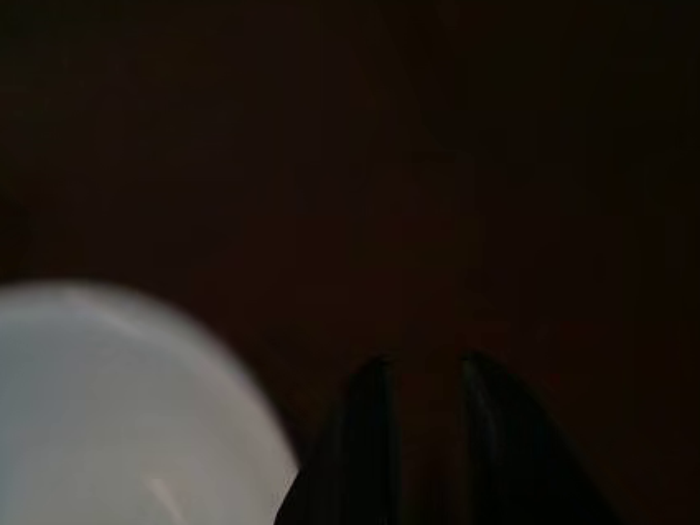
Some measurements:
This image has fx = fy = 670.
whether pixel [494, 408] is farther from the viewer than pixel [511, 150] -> no
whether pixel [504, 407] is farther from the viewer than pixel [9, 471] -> no
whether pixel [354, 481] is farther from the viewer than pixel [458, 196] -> no
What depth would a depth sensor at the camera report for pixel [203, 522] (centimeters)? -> 13.9 centimetres
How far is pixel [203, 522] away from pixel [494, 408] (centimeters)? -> 8.1 centimetres
